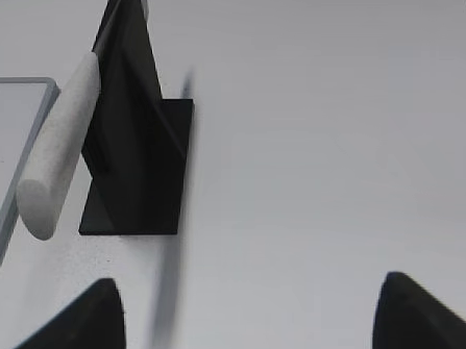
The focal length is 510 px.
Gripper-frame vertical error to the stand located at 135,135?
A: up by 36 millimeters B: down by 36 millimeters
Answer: B
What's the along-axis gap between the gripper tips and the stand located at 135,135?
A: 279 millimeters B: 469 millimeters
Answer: A
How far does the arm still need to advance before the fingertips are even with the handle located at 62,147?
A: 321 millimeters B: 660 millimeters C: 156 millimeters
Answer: C
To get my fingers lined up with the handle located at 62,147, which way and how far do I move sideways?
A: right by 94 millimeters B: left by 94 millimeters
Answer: B
